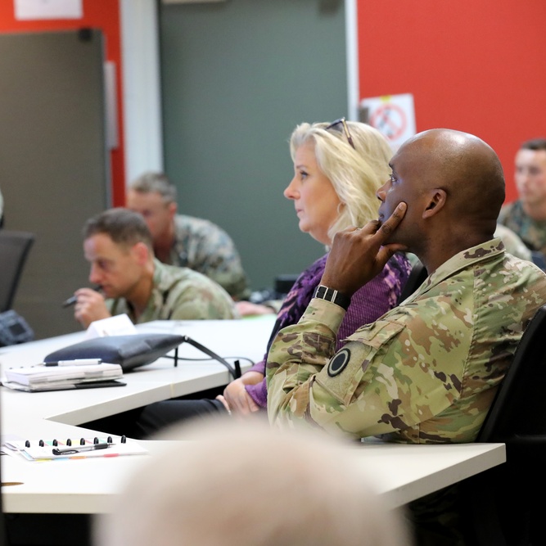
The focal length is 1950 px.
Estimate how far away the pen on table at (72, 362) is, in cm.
503.9
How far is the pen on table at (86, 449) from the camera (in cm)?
347.9
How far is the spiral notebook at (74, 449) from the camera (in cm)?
351.0
